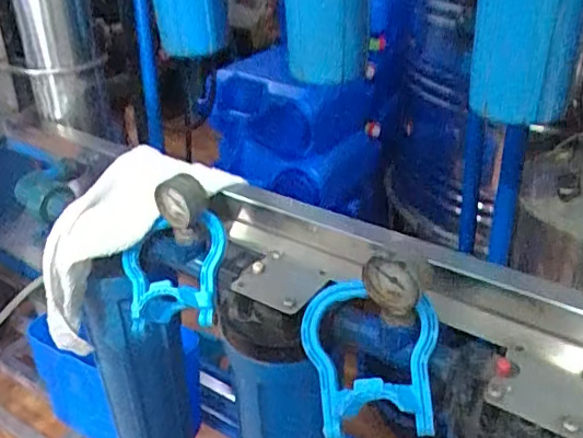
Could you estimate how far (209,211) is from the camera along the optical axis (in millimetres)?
643

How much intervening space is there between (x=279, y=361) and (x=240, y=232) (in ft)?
0.596

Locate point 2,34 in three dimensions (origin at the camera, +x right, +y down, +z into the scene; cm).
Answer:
(-42.5, -27.1, 90.2)

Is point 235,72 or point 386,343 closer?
point 386,343

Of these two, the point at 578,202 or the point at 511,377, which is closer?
the point at 511,377

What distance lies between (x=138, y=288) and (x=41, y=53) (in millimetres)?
453

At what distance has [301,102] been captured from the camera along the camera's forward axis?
1.406m

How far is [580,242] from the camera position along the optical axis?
89.6 cm

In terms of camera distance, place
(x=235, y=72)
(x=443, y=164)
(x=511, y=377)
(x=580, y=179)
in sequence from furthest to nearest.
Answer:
(x=443, y=164)
(x=235, y=72)
(x=580, y=179)
(x=511, y=377)

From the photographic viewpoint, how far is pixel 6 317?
188.3 cm

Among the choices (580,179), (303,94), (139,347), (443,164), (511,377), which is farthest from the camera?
(443,164)

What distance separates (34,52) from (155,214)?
16.68 inches

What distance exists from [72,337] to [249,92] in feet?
3.085

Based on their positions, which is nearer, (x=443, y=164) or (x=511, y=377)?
(x=511, y=377)

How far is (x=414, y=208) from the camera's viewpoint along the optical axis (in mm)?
1831

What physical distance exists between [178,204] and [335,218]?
0.162m

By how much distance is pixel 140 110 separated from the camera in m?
1.100

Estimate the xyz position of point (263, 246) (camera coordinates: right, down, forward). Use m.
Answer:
(-0.030, 0.030, 0.654)

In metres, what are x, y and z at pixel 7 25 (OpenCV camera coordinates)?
(-0.416, -0.282, 0.895)

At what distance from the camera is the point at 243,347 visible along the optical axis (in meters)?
0.586

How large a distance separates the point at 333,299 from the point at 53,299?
0.326 m

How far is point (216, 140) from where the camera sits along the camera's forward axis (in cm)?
162.6

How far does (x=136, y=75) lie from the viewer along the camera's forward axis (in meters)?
1.073
